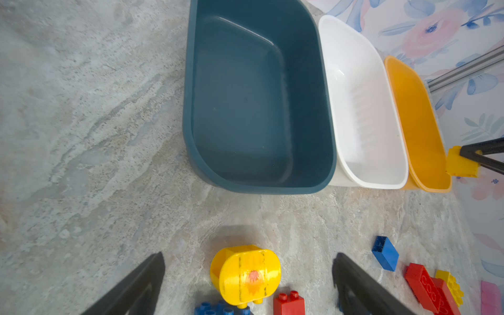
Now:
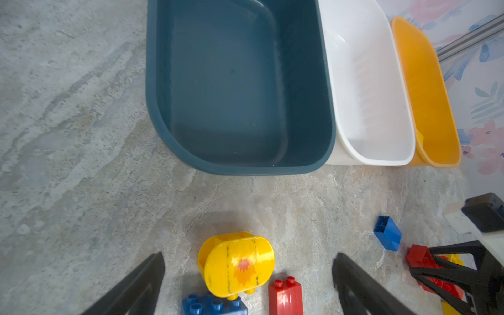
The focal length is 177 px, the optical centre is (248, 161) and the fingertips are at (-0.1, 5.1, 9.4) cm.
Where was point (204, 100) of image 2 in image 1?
[221, 124]
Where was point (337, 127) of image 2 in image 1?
[338, 152]
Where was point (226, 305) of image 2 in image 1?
[237, 313]
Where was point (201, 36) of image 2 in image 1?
[221, 68]
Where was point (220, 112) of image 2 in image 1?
[234, 135]
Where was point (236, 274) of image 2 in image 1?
[246, 283]
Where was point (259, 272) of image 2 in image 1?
[267, 283]
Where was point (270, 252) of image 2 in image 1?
[277, 265]
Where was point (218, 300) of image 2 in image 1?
[229, 309]
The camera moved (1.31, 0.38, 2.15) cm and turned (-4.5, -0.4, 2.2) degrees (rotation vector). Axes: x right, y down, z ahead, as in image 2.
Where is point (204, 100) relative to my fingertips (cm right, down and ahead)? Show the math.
In image 1: (221, 124)
Lens distortion: small
With the camera's turn undone = (221, 124) rotated by (4.5, 0.4, -2.2) degrees = (220, 110)
Parallax in x = 220 - 204 = 16 px
Pixels from centre = 220 - 248 = -28 px
Depth = (focal length * move right - pixels from centre * move ahead) / parallax = (177 * 1.31 - (-28) * 2.15) / 16 = (231.87 - (-60.2)) / 16 = 292.07 / 16 = 18.3 cm
Right of the camera: about -4.5 cm
Down from the camera: about -5.8 cm
From the fingertips = (right, down, depth) - fingertips = (-4.5, -5.8, 18.3) - (-0.1, 5.1, 9.4) = (-4.4, -10.9, 8.9) cm
Between the fingers? no
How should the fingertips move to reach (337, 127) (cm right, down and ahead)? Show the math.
In image 1: (338, 152)
Lens distortion: small
With the camera's turn undone = (338, 152) rotated by (4.5, 0.4, -2.2) degrees = (340, 134)
Parallax in y = 134 - 127 = 7 px, too small to triangulate
Estimated depth: about 17.7 cm
Right of the camera: about 9.0 cm
Down from the camera: about -3.1 cm
From the fingertips = (right, down, depth) - fingertips = (9.0, -3.1, 17.7) - (-0.1, 5.1, 9.4) = (9.1, -8.2, 8.3) cm
Between the fingers? no
